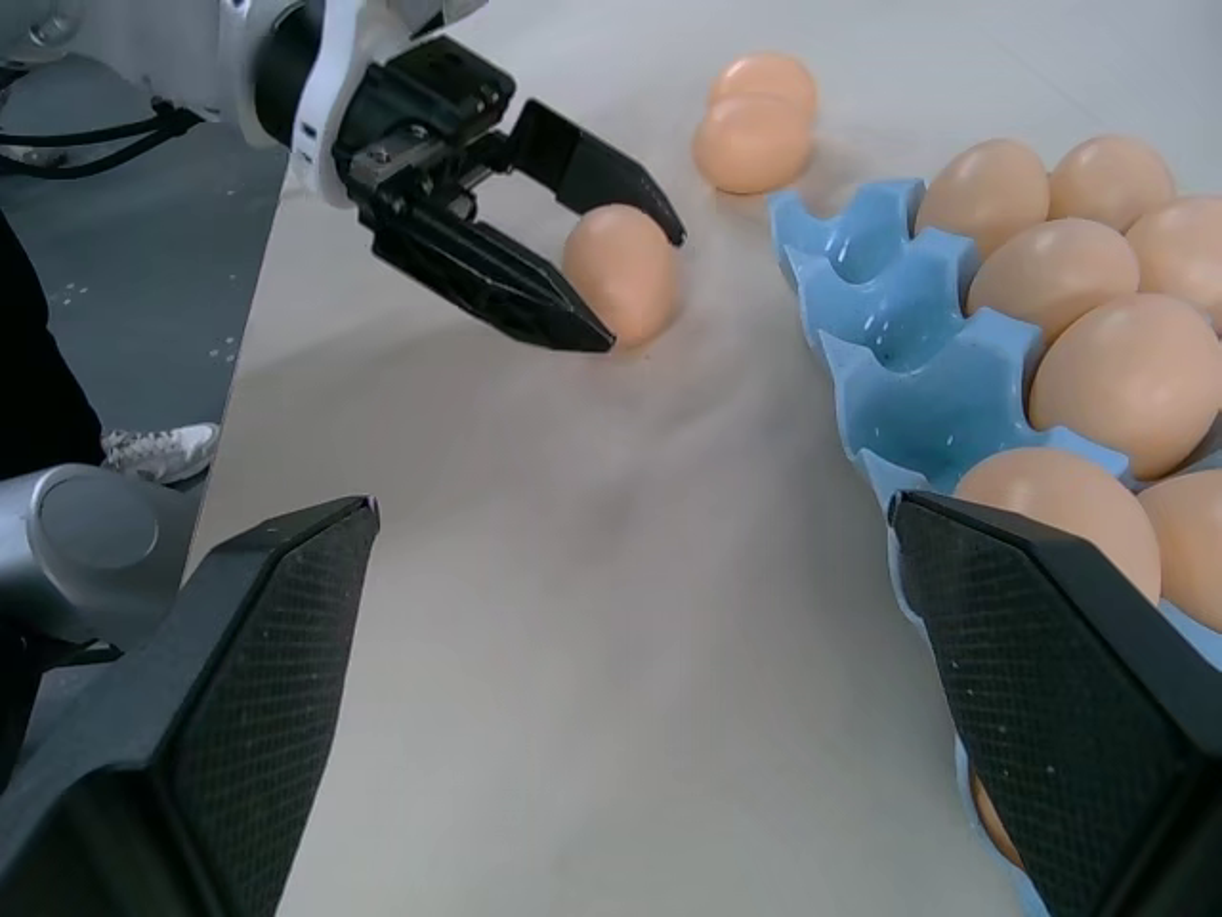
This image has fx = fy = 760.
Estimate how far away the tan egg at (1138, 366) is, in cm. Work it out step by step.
Physical span: about 3.7 cm
Edges: (1101, 444), (1173, 298)
Span in pixels = sqrt((1173 - 1101)^2 + (444 - 298)^2) = 163 px
Depth = focal length * physical span / span in pixels = 760 * 3.7 / 163 = 17.3 cm
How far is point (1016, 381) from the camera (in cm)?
18.9
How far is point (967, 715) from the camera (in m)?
0.084
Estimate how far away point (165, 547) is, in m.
0.411
